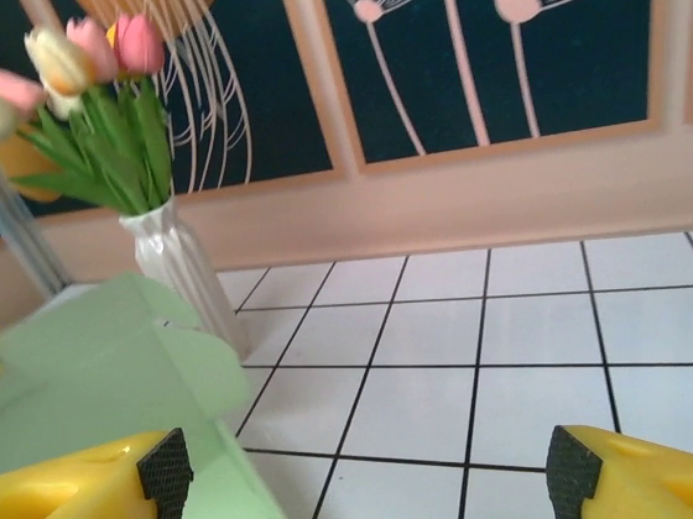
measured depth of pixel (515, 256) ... 21.4 in
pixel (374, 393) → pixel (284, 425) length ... 3.2 in
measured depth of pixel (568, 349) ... 15.9 in
